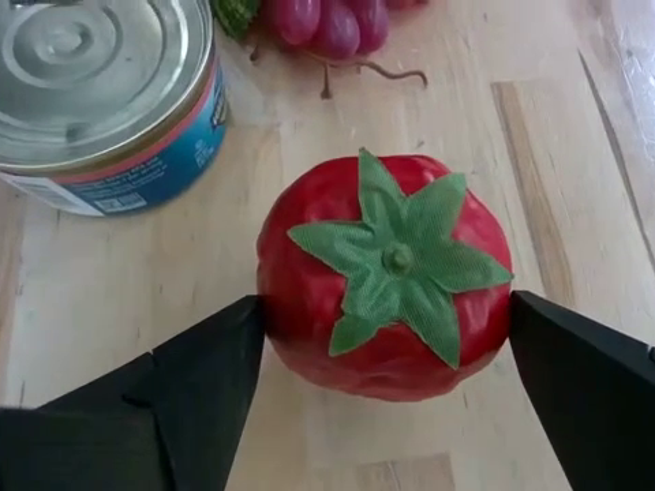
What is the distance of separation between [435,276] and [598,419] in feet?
0.13

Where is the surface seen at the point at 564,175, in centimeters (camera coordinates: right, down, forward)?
(9.2, -2.7, 16.7)

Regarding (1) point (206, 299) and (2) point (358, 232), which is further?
(1) point (206, 299)

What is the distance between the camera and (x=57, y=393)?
14.2 centimetres

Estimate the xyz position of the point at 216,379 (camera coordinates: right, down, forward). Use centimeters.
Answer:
(-1.9, 2.3, 7.8)

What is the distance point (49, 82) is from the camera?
131mm

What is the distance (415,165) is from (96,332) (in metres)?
0.12

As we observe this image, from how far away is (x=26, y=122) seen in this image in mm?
126

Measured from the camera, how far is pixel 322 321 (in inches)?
3.60

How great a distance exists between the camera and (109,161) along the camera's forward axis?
125 millimetres

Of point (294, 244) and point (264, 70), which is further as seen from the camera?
point (264, 70)

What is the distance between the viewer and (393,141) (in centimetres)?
17.1

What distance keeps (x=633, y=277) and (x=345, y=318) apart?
126 millimetres

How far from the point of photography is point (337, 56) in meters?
0.17

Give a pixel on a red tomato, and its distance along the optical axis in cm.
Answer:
[384,273], 9.3 cm

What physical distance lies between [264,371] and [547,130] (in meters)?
0.14

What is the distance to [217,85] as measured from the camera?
14.6cm

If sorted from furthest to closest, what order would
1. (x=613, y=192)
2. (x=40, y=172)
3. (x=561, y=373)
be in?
(x=613, y=192) → (x=40, y=172) → (x=561, y=373)
